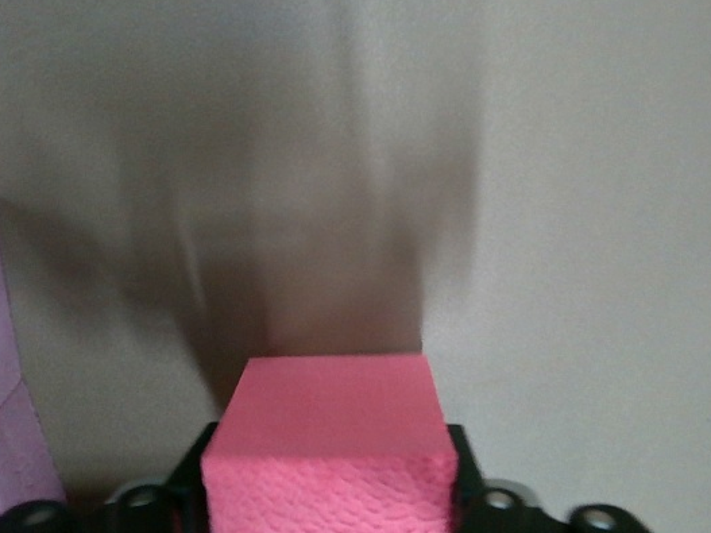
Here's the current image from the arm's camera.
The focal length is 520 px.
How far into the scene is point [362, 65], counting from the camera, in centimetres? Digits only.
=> 14.0
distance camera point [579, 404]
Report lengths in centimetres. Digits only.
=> 19.5
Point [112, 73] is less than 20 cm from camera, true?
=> Yep
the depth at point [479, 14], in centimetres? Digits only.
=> 13.8
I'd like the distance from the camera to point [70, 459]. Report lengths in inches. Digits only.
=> 7.2
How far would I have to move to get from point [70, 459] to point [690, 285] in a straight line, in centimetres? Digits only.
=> 22.5
